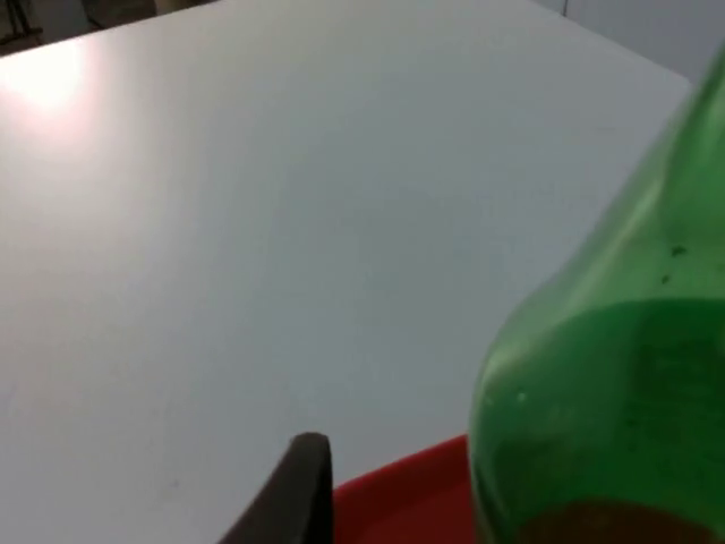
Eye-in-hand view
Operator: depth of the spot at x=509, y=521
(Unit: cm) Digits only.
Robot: 24.4
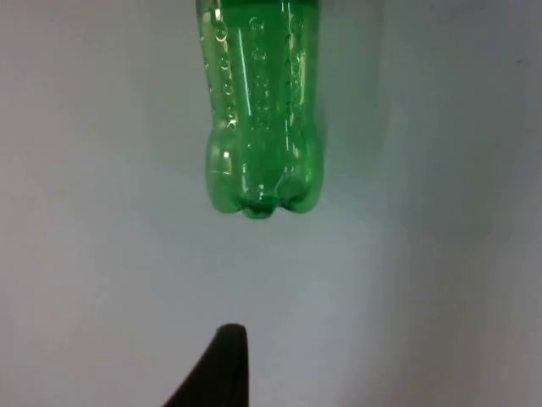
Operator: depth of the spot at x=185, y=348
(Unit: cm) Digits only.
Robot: 33.2
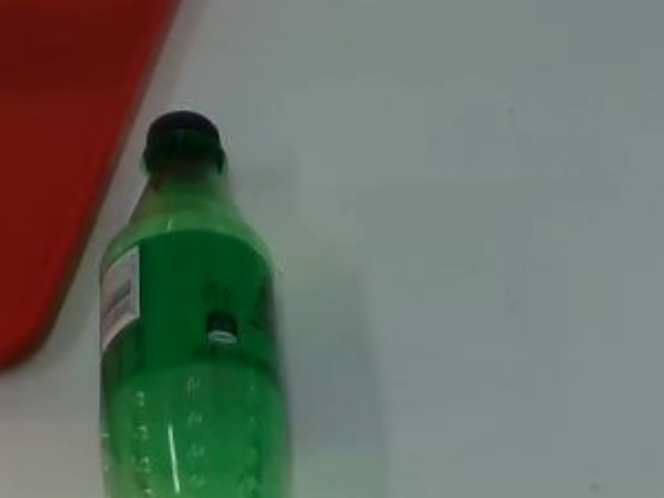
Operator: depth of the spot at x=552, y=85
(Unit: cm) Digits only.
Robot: 59.1
